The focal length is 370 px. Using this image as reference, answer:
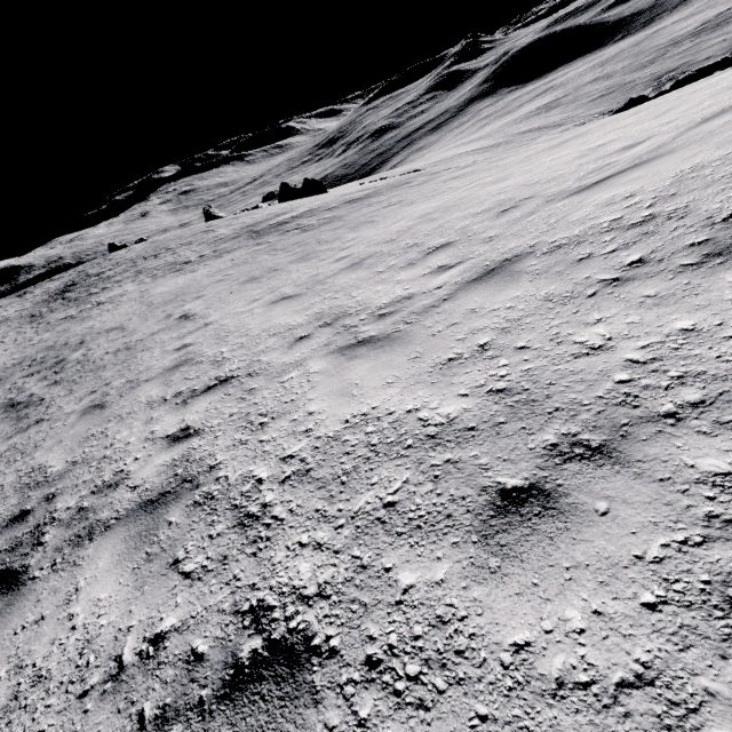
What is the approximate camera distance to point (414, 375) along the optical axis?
3062mm

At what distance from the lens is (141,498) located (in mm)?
3570

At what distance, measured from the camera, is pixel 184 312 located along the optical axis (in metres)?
11.2

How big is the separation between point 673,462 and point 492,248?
12.9 ft

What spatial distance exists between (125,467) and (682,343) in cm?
532

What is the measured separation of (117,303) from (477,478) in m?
21.9

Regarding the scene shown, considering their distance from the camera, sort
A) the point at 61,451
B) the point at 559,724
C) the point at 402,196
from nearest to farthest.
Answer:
the point at 559,724
the point at 61,451
the point at 402,196

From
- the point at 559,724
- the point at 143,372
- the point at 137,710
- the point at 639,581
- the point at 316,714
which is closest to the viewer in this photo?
the point at 559,724

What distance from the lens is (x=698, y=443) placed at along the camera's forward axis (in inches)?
60.3

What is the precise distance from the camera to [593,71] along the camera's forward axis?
7825 cm

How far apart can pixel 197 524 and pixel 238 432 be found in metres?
1.09

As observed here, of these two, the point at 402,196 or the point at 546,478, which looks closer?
the point at 546,478

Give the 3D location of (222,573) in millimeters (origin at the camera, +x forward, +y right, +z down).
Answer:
(2248, -882, 1275)

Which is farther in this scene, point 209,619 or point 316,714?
point 209,619

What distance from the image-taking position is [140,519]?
325cm

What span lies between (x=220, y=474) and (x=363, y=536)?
69.9 inches

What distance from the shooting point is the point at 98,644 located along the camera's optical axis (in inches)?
89.6

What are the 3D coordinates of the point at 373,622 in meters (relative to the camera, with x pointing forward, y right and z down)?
(1.59, 0.03, 1.11)

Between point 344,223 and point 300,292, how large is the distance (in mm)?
7255

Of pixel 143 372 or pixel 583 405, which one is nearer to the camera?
pixel 583 405

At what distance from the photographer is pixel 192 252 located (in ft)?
78.8

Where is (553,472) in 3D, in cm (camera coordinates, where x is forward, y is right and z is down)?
(174, 89, 51)

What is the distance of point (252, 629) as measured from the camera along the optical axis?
1.84 m
